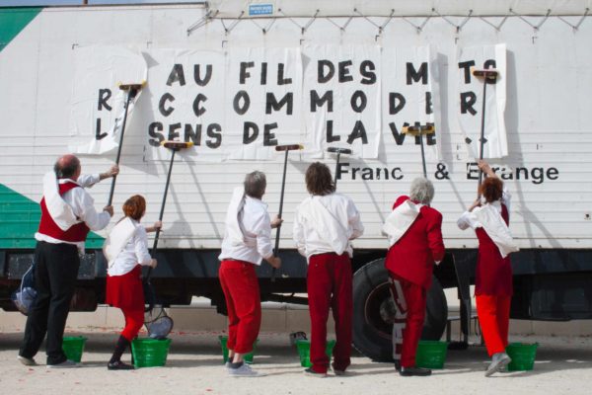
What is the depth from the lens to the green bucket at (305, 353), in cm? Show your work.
Opposite edges: (295, 344), (334, 344)
Actual span across the line of sight ≈ 32.7 cm
Span in pixels = 334 − 295 = 39 px
Focal length ≈ 760 px
Distance = focal length × actual span / span in pixels = 760 × 32.7 / 39 = 637.2 cm
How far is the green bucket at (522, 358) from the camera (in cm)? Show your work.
Opposite edges: (506, 351), (537, 351)
Actual span across the line of sight ≈ 25.7 cm
Span in pixels = 537 − 506 = 31 px
Distance = focal length × actual span / span in pixels = 760 × 25.7 / 31 = 630.1 cm
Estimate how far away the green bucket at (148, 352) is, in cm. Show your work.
Opposite edges: (131, 348), (169, 348)
Actual span across the line of sight ≈ 32.8 cm
Span in pixels = 169 − 131 = 38 px
Distance = focal length × actual span / span in pixels = 760 × 32.8 / 38 = 656.0 cm
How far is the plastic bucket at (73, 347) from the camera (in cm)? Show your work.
Opposite edges: (75, 335), (75, 362)
Actual span across the line of sight ≈ 23.4 cm
Span in pixels = 362 − 335 = 27 px
Distance = focal length × actual span / span in pixels = 760 × 23.4 / 27 = 658.7 cm
